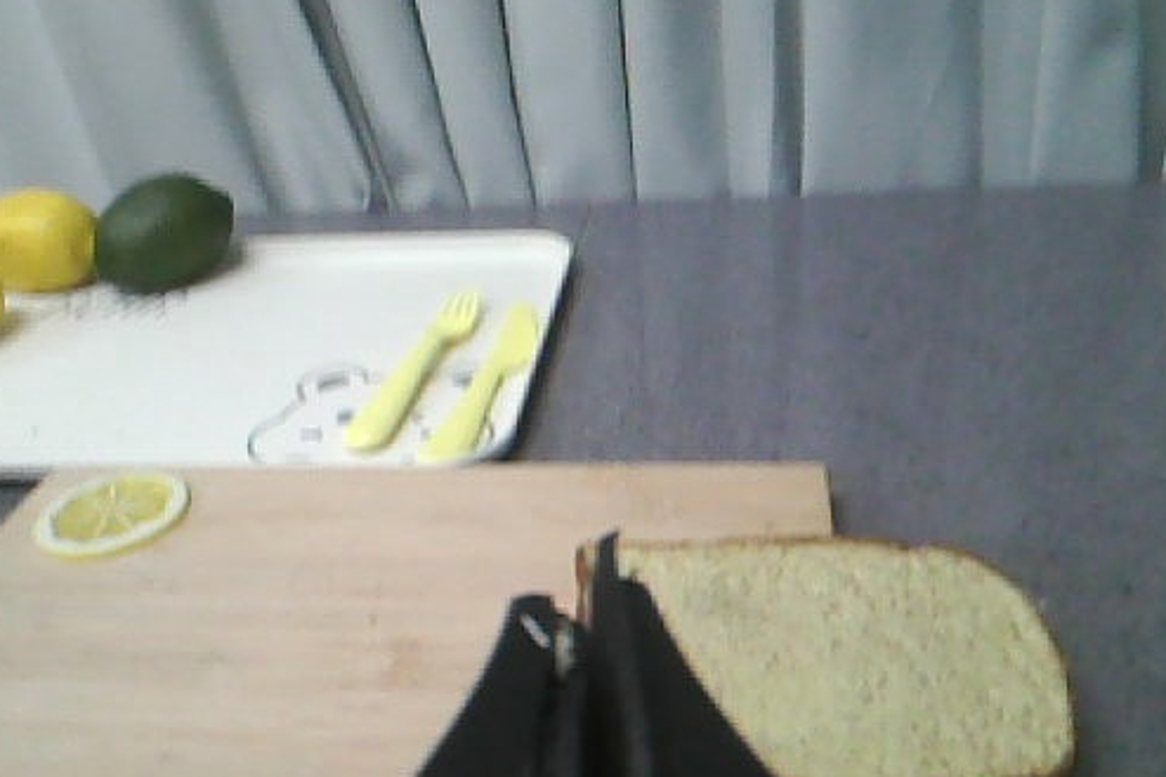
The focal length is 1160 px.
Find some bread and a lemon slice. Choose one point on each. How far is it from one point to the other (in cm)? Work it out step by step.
Bread: at (853, 676), depth ≈ 34.0 cm
Lemon slice: at (112, 511), depth ≈ 47.2 cm
Offset across the image ≈ 26.8 cm
Depth offset = 47.2 - 34.0 = 13.2 cm
Total distance = √(offset across the image² + depth offset²) = √(26.8² + 13.2²) = 29.9 cm
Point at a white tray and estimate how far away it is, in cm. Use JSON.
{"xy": [218, 374], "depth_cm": 60.4}
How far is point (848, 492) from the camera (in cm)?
47.6
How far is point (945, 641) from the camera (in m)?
0.351
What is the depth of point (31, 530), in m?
0.470
